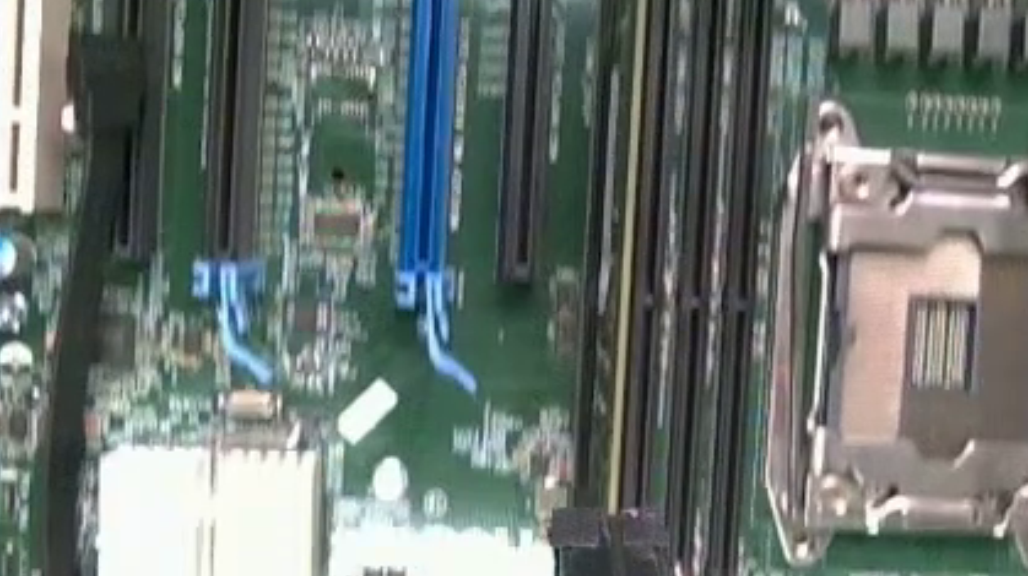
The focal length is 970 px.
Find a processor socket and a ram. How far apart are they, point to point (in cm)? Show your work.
Processor socket: pixel (945, 334), depth ≈ 21.5 cm
Ram: pixel (626, 209), depth ≈ 21.0 cm
Gap in the image plane ≈ 7.7 cm
Depth gap = 21.5 - 21.0 = 0.5 cm
Straight-line distance = sqrt(gap in the image plane^2 + depth gap^2) = sqrt(7.7^2 + 0.5^2) = 7.7 cm
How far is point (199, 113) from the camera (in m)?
0.206
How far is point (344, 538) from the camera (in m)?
0.210
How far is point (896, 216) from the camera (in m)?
0.211
